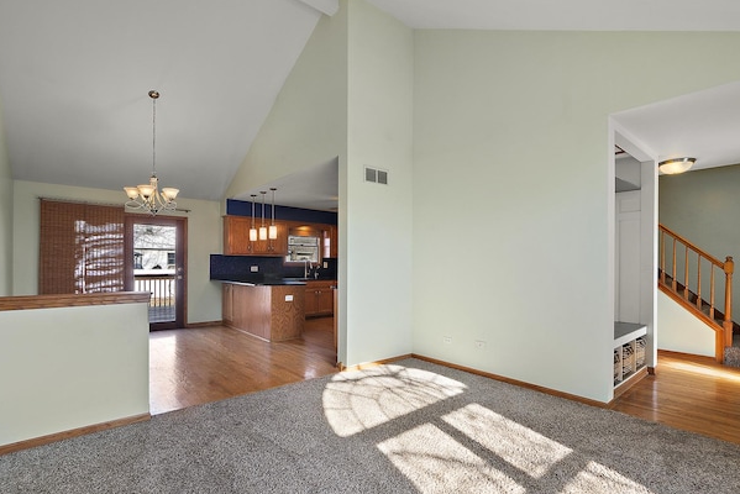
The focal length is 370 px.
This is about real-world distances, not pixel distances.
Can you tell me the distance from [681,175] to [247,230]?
7698 millimetres

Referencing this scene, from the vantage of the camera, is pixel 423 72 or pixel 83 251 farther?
pixel 83 251

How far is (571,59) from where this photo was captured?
3.45 metres

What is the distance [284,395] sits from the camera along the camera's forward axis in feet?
11.1

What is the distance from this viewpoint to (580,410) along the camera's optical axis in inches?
121

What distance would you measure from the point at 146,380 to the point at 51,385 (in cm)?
58

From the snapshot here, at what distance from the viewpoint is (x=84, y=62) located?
418cm

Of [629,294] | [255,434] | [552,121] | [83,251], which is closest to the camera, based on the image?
[255,434]

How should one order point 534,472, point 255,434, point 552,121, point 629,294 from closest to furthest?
point 534,472, point 255,434, point 552,121, point 629,294

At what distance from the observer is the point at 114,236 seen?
6.16 m

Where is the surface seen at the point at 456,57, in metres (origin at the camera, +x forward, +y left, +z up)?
(4.32, -0.99, 2.18)

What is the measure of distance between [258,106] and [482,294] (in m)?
4.20

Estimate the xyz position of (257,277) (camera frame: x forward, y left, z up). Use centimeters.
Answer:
(775, 235, -63)

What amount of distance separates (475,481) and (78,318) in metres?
2.84

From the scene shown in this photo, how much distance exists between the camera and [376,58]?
4.39m

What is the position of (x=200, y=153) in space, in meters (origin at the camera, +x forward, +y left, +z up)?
(6.01, 2.74, 1.51)

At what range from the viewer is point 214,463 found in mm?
2237

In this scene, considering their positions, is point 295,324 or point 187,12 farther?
point 295,324

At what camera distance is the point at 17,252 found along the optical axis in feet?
17.6

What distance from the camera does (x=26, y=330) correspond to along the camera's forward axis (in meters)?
2.45

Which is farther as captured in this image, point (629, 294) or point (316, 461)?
point (629, 294)

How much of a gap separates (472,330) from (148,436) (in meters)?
3.10

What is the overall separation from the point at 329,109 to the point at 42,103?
3.48 m
